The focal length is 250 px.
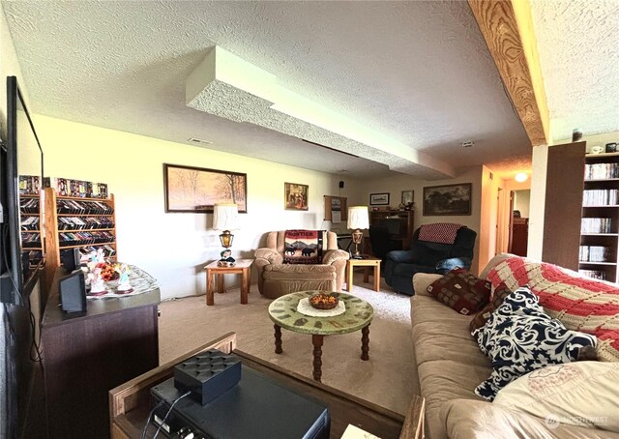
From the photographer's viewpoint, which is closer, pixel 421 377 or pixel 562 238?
pixel 421 377

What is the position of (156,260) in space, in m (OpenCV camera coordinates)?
(-1.91, 0.51, 3.10)

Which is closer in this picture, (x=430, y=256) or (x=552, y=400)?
(x=552, y=400)

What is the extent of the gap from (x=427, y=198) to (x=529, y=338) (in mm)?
4275

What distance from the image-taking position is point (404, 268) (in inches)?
138

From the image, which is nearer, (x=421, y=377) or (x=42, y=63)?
(x=421, y=377)

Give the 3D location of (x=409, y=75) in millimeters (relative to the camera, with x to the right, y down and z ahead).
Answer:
(660, -947, 1639)

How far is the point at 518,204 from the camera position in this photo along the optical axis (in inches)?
270

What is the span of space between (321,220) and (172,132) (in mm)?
3182

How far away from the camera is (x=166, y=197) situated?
125 inches

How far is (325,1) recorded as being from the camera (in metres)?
1.08

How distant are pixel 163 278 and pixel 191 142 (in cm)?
177

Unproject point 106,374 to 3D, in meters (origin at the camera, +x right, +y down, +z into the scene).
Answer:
(-0.87, 0.67, 1.07)

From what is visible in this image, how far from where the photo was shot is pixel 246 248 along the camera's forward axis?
3.97 m

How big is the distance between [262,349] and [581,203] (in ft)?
11.1

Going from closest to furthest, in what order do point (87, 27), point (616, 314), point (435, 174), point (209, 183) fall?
point (616, 314)
point (87, 27)
point (209, 183)
point (435, 174)

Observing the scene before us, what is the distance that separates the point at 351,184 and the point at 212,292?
12.9 ft

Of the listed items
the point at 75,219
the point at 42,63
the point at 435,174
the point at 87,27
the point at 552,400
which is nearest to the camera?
the point at 552,400

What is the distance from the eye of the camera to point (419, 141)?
10.1 feet

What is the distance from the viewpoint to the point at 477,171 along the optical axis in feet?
14.1

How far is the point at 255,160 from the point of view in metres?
4.05

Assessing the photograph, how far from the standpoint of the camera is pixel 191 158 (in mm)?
3354

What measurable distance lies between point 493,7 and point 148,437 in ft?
5.85
